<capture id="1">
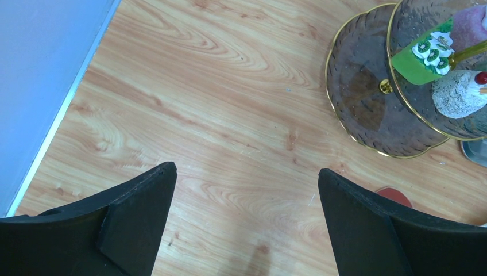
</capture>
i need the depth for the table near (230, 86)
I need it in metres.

0.383 m

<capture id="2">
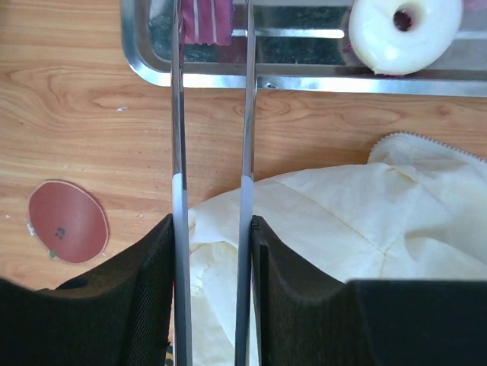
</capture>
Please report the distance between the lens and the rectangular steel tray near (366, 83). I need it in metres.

0.246 m

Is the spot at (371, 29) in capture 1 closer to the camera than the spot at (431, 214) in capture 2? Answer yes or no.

no

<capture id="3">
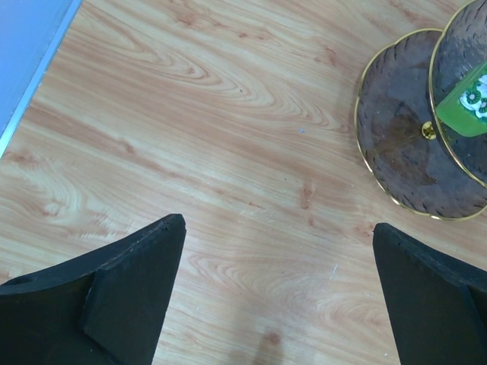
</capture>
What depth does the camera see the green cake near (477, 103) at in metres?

0.254 m

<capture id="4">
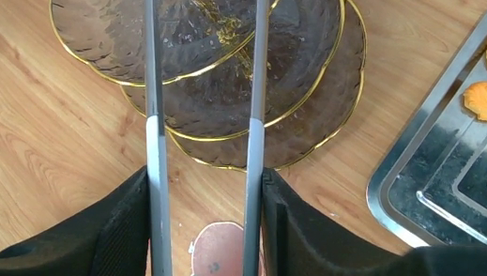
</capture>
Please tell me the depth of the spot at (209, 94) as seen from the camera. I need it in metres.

0.335 m

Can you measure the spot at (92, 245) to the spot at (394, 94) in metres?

0.393 m

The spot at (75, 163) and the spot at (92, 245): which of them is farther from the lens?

the spot at (75, 163)

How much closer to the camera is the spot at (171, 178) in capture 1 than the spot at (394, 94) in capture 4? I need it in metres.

0.278 m

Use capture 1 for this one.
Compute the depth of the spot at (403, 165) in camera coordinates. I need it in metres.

0.408 m

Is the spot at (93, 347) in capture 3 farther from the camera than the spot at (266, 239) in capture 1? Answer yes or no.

no

